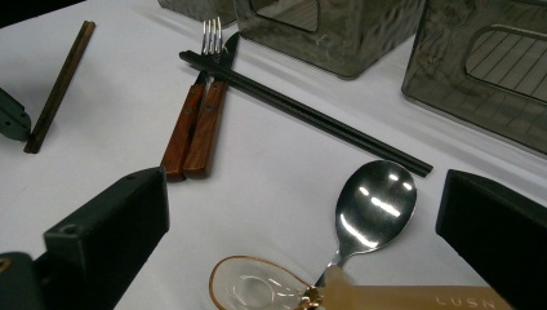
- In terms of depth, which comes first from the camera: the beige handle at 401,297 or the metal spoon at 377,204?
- The beige handle.
